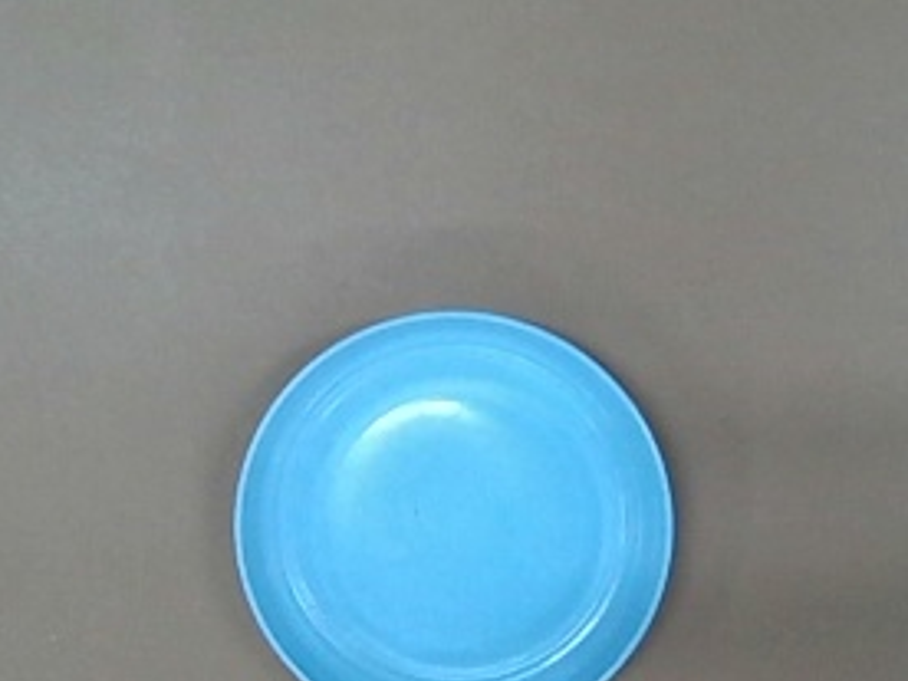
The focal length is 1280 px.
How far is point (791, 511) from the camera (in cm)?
60.8
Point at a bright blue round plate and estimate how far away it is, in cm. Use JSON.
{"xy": [452, 488], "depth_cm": 60.1}
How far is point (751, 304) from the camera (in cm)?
59.3
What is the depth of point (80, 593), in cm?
61.1
